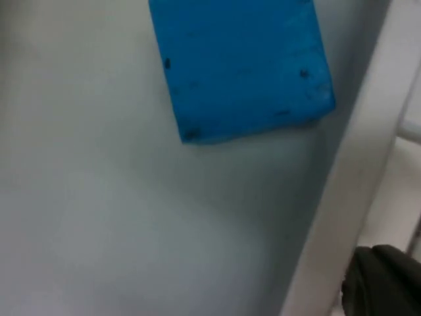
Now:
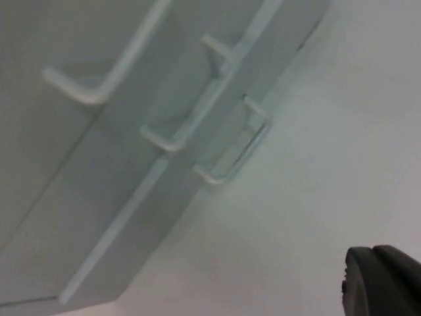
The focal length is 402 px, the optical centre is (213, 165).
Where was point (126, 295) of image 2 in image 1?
out of view
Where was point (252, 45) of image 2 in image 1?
out of view
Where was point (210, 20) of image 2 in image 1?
out of view
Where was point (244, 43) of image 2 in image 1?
out of view
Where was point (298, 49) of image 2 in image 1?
out of view
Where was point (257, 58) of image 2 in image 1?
out of view
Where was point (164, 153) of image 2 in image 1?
out of view
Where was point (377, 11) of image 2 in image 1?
out of view
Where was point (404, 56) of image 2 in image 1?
out of view
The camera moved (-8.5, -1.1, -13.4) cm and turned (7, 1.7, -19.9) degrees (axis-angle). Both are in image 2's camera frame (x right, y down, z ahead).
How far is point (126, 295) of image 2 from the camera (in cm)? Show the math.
In image 1: out of view, so can't triangulate
Estimated depth: about 35.1 cm
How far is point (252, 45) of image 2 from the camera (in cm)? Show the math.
In image 1: out of view, so can't triangulate
Estimated depth: about 26.5 cm
